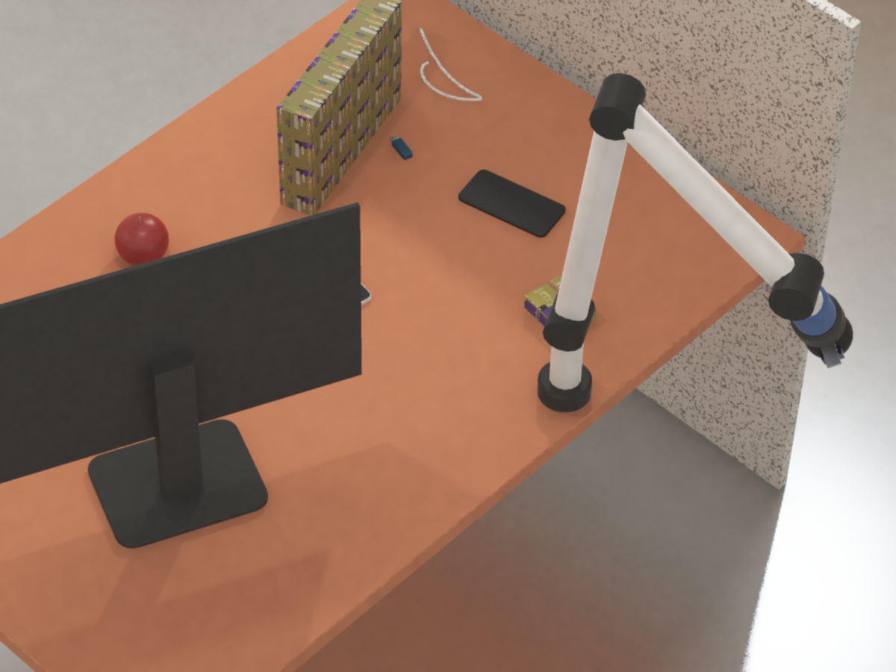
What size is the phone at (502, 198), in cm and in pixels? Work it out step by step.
Real span ≈ 15.2 cm
Endpoints: (468, 183), (555, 223)
Span in pixels = √((555 - 468)² + (223 - 183)²) = 96 px
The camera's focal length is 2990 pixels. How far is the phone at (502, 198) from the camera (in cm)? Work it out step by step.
Depth = focal length × real span / span in pixels = 2990 × 15.2 / 96 = 473.4 cm
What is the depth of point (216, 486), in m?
4.148
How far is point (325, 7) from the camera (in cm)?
572.2
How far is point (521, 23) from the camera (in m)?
4.749
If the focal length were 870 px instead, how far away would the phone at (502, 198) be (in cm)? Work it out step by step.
Depth = focal length × real span / span in pixels = 870 × 15.2 / 96 = 137.8 cm
